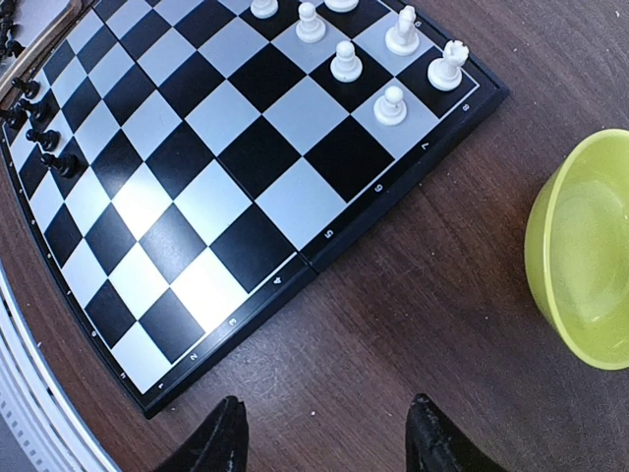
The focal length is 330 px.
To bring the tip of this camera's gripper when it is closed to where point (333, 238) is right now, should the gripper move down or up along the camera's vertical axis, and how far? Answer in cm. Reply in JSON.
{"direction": "up", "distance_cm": 5.2}

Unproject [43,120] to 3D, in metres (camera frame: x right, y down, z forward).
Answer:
(-0.205, -0.084, 0.178)

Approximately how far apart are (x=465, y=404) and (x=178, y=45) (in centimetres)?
27.0

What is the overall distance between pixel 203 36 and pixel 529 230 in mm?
206

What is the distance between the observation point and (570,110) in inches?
6.27

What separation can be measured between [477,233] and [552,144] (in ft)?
0.252

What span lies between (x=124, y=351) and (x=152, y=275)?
0.053 metres

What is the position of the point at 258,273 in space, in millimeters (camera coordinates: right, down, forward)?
(-29, 19, 158)

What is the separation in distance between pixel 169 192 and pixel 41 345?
0.183 meters

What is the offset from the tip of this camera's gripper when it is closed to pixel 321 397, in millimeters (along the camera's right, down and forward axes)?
(0, 36, 77)

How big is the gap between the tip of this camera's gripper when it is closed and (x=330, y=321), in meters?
0.079

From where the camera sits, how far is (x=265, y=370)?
0.568ft

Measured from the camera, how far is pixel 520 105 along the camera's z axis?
6.42 inches

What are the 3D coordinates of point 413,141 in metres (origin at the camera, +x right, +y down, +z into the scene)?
(0.045, -0.045, 0.153)

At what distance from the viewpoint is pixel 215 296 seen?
16.0cm

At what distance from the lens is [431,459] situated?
6.6cm

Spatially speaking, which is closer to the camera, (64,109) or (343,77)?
(343,77)

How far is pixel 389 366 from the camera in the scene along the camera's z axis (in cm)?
16.7

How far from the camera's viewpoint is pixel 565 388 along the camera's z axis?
0.154m

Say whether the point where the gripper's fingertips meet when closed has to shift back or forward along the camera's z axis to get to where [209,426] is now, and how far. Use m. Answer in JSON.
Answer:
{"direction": "back", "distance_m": 0.020}

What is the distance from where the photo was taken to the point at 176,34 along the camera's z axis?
168mm

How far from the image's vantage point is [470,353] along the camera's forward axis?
0.162m
